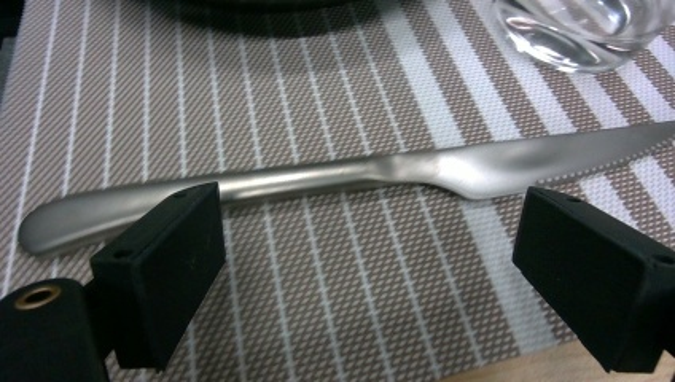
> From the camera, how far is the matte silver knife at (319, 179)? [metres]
Roughly 0.114 metres.
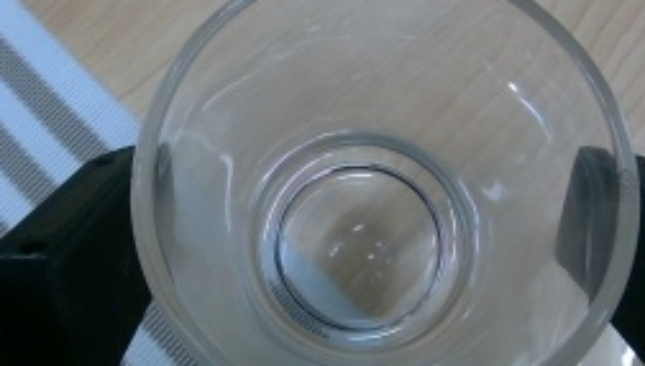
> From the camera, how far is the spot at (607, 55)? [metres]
Roughly 0.199 metres.
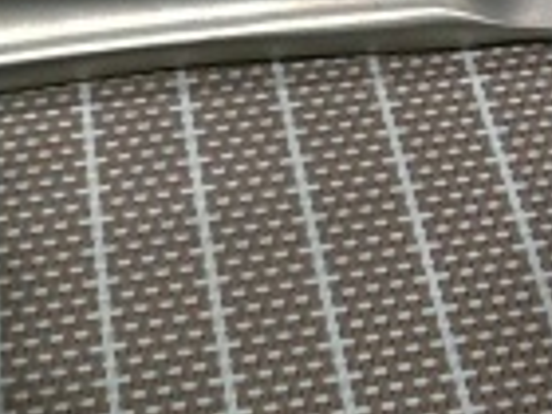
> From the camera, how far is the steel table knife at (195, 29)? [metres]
Roughly 0.111 metres.
